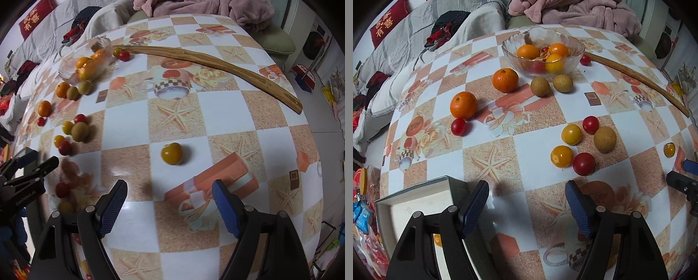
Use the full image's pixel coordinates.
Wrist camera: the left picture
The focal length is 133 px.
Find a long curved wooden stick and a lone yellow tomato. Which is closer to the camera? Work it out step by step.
Long curved wooden stick: at (215, 62), depth ≈ 16.6 cm
Lone yellow tomato: at (172, 153), depth ≈ 12.5 cm
Comparison: 12.5 < 16.6
Closer to the camera: lone yellow tomato
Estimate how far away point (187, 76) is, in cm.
17.4
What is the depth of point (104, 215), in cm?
6.8
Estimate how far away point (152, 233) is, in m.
0.121
